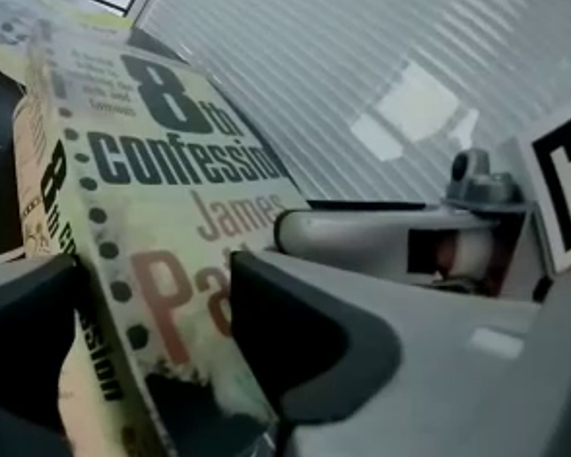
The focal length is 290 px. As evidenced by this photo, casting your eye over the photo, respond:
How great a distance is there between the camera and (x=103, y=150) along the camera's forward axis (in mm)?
98

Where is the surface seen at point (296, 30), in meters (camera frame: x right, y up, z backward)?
(0.047, 0.360, -0.491)

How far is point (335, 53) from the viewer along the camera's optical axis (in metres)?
0.481

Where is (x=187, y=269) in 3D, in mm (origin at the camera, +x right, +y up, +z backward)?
(-35, -17, -110)

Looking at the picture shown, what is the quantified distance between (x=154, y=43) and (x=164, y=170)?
1.615 ft

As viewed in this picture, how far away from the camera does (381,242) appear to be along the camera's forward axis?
0.483ft

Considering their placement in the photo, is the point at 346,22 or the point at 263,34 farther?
the point at 263,34

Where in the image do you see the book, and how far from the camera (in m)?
(160, 152), 0.120 m

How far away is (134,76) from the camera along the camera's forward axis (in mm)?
128

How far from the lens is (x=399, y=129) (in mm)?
482

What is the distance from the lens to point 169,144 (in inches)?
5.01

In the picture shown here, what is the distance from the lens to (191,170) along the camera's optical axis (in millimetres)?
138

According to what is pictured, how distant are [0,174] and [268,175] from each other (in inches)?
7.18

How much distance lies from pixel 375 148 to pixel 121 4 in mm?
2095

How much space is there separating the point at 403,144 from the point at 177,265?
18.25 inches

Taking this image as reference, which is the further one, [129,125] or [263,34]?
[263,34]

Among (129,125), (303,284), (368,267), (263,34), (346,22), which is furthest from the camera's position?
(263,34)

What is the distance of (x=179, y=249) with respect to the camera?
0.363 ft
